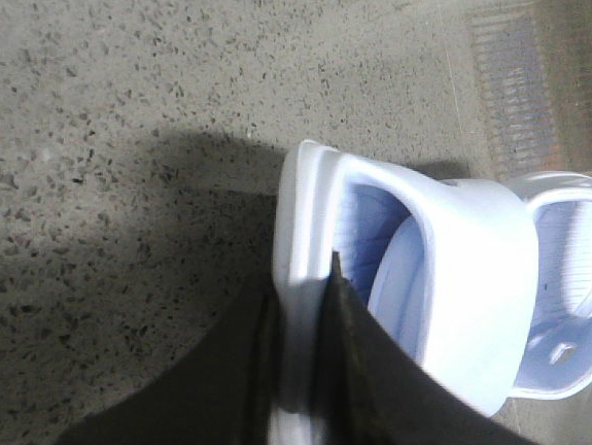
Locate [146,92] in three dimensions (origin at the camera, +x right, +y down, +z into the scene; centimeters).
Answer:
(-4.7, -4.1, 16.0)

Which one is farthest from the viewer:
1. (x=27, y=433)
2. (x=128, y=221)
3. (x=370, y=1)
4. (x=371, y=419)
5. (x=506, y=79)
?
(x=506, y=79)

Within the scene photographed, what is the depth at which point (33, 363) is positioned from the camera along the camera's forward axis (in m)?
0.126

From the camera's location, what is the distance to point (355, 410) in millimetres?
69

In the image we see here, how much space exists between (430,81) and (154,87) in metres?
0.226

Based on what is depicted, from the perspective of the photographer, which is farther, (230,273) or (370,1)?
(370,1)

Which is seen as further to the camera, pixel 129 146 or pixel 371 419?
pixel 129 146

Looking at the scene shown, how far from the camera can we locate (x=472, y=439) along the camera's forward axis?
6.1 cm

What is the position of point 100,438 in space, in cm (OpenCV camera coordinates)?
(-2.2, 2.4, 5.9)

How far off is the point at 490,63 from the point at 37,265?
425 millimetres

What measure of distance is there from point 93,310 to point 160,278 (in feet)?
0.074

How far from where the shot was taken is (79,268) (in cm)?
13.7

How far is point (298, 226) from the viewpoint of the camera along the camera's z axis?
0.387 feet

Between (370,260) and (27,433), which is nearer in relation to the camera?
(27,433)

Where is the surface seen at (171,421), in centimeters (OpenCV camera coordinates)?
(-1.5, 2.4, 6.3)

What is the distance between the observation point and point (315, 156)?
0.431ft

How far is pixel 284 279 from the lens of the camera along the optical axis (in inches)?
4.48

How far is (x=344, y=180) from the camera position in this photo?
0.134 metres

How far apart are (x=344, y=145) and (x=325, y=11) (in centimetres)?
6.7

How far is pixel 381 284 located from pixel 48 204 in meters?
0.105

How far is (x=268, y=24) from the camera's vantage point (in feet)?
0.689

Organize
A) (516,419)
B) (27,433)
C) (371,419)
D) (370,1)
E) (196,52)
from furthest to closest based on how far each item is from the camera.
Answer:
(516,419) → (370,1) → (196,52) → (27,433) → (371,419)
